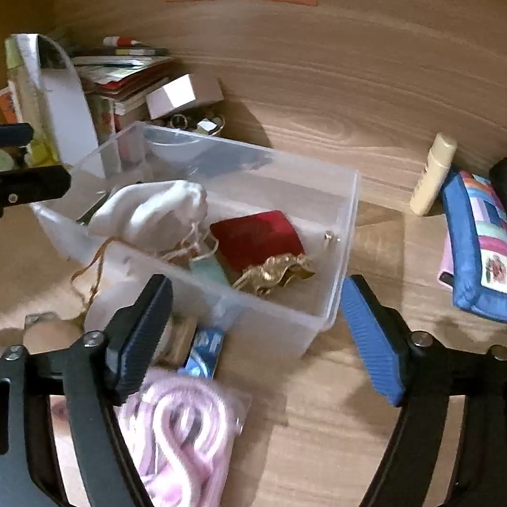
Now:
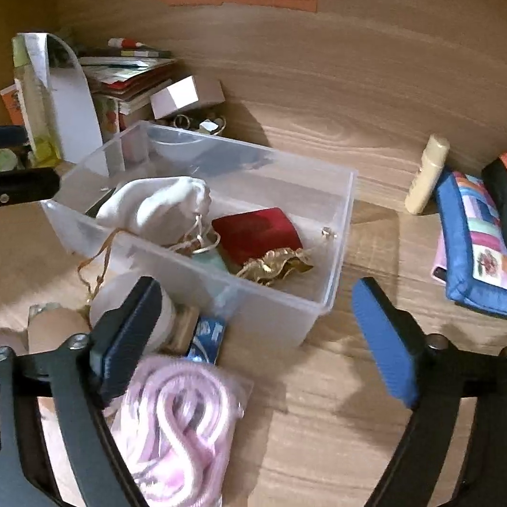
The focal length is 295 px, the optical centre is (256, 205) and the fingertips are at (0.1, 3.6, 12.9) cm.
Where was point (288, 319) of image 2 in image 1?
[289, 329]
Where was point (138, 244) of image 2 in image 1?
[132, 253]
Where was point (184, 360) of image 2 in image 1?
[181, 373]
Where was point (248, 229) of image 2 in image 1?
[248, 233]
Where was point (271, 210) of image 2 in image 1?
[272, 213]
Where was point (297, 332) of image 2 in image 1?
[298, 342]
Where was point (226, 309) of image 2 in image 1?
[225, 319]
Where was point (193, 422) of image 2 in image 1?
[191, 437]
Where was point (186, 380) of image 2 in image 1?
[183, 394]
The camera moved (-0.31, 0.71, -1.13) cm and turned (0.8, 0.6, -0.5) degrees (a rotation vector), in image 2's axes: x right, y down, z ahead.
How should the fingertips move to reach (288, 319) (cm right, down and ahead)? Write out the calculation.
Match in image 1: (289, 329)
Lens distortion: too large to triangulate
Estimated depth: about 18.3 cm
Right of the camera: about 2.1 cm
Down from the camera: about 7.5 cm
Offset = (right, down, depth) - fingertips = (2.1, 7.5, 18.3) - (0.1, 3.6, 12.9) = (2.0, 3.9, 5.4) cm
Between the fingers? no
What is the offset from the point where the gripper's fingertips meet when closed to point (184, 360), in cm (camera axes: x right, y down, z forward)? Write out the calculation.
Match in image 1: (181, 373)
Lens distortion: too large to triangulate
Estimated depth: about 17.3 cm
Right of the camera: about -4.8 cm
Down from the camera: about 10.3 cm
Offset = (right, down, depth) - fingertips = (-4.8, 10.3, 17.3) - (0.1, 3.6, 12.9) = (-4.9, 6.7, 4.4) cm
Between the fingers? no
